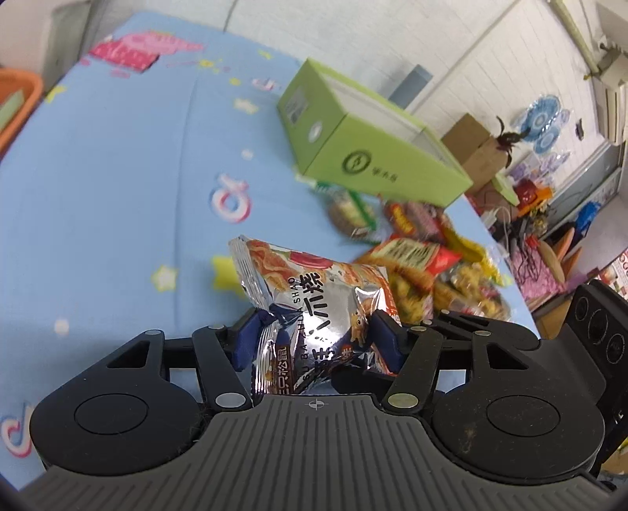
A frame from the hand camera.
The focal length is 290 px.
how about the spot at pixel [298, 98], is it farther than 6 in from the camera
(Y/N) Y
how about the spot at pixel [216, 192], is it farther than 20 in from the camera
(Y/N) N
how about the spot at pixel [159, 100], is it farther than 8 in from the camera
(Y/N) Y
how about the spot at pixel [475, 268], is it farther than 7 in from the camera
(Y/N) Y
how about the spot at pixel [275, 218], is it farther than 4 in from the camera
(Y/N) Y
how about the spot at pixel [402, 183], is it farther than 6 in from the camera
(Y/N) Y
